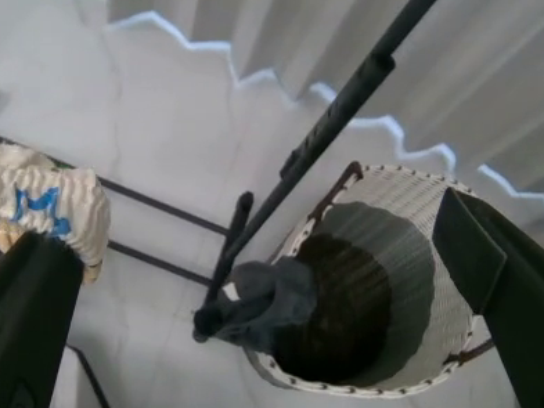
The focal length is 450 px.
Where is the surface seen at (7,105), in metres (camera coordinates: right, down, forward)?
(-0.668, -0.249, 1.072)

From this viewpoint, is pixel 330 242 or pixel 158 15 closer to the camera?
pixel 330 242

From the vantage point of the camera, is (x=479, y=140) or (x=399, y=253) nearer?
(x=399, y=253)

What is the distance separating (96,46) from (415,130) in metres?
0.979

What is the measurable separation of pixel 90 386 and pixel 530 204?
144.4 centimetres

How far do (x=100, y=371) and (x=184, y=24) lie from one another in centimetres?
96.5

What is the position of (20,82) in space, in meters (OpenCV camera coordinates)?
(-0.656, -0.318, 1.109)

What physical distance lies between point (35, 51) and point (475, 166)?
1.352m

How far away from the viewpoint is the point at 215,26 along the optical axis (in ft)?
4.231

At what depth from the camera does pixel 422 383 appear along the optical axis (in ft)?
2.183

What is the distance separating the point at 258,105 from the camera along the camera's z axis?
1.331 m

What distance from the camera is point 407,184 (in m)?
0.886

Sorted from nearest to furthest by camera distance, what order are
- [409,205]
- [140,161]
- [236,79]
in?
[409,205] < [140,161] < [236,79]

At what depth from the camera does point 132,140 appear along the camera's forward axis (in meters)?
1.150

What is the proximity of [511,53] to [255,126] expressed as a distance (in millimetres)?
659

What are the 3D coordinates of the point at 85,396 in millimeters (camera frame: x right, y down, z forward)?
(-301, 309, 684)

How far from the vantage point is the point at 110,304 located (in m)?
0.975

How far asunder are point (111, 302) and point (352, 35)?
0.898 metres

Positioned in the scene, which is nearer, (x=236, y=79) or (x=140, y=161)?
(x=140, y=161)

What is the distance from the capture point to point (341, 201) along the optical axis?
2.961 feet

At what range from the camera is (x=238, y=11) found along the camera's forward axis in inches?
48.61

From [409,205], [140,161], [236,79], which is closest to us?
[409,205]

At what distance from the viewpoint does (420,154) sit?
1.461m
